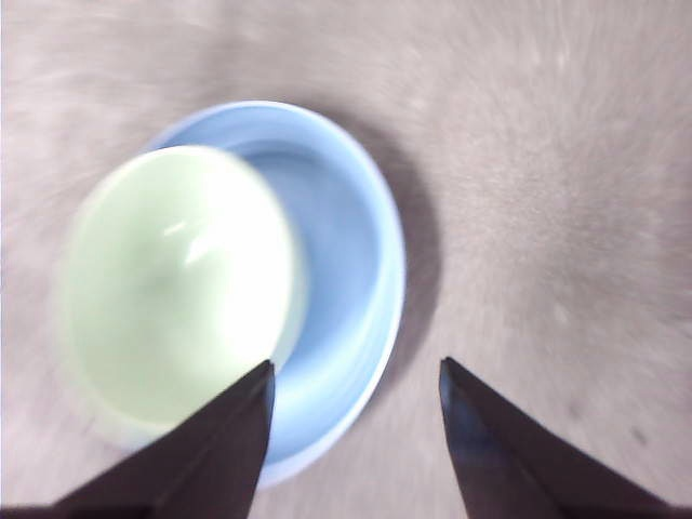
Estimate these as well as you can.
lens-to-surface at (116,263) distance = 26.3cm.
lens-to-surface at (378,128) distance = 26.0cm.
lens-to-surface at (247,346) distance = 25.9cm.
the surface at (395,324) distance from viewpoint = 21.6cm.
